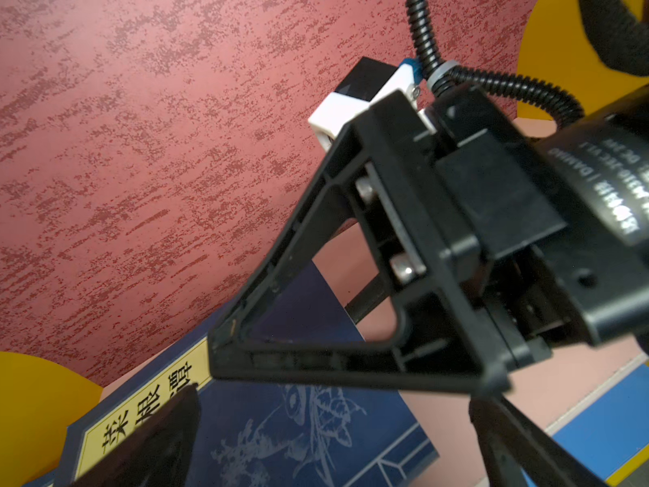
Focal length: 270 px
Give me the range from the camera to the spot at pixel column 180, row 26. Use centimeters. Use a full sentence.
Answer: The camera depth at the spot at pixel column 180, row 26 is 32.8 centimetres.
ok so the spot at pixel column 402, row 429 and the spot at pixel column 235, row 463, which one is further away from the camera in this shot
Use a full sentence.
Answer: Of the spot at pixel column 402, row 429 and the spot at pixel column 235, row 463, the camera is farther from the spot at pixel column 235, row 463.
I'd like the distance from the camera to the spot at pixel column 232, row 162. Use centimeters. Use a full sentence.
Answer: As far as I can tell, the spot at pixel column 232, row 162 is 41.0 centimetres from the camera.
What's the distance between the spot at pixel column 33, row 29 and the spot at pixel column 218, row 51, in centimeters? Use a full sentence.
Answer: distance from the spot at pixel column 33, row 29 to the spot at pixel column 218, row 51 is roughly 17.5 centimetres
